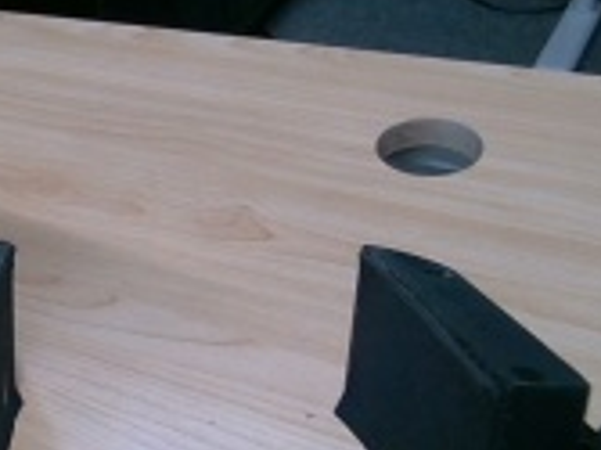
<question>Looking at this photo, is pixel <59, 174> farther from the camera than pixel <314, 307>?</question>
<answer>Yes</answer>
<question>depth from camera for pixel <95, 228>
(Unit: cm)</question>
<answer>37.9 centimeters</answer>
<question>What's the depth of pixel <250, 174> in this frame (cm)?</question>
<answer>40.5 centimeters</answer>
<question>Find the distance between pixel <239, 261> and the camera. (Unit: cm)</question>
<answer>35.6 centimeters</answer>
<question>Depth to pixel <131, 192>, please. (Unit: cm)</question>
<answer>39.9 centimeters</answer>
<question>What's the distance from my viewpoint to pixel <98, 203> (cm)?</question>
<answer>39.3 centimeters</answer>
